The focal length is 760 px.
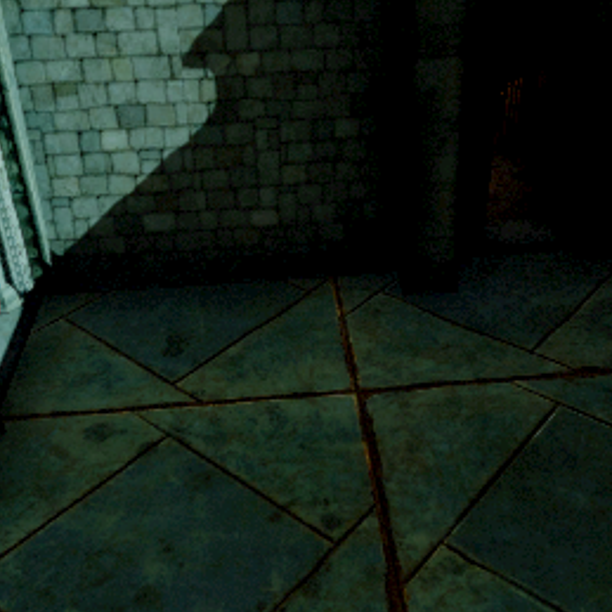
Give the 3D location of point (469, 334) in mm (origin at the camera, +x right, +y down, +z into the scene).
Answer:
(2036, 311, 9376)

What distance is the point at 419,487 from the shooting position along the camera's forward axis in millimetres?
7434

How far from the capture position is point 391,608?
642 cm

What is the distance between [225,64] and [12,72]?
2.55 m

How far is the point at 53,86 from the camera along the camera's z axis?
9.19 metres

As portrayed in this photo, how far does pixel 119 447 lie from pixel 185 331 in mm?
1994

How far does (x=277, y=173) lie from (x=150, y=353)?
2.86 meters

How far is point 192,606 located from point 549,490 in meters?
3.45

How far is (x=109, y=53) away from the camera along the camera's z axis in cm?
902

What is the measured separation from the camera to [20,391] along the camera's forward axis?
8778 mm

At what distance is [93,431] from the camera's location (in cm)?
821

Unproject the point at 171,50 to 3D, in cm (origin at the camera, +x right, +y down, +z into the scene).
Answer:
(-163, -315, 906)

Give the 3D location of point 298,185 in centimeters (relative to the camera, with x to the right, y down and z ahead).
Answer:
(-8, -166, 1009)

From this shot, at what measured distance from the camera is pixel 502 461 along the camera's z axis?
7.67 meters

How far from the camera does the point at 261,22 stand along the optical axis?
8.96 m

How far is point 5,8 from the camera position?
28.5 ft

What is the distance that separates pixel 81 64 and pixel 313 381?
15.5 feet
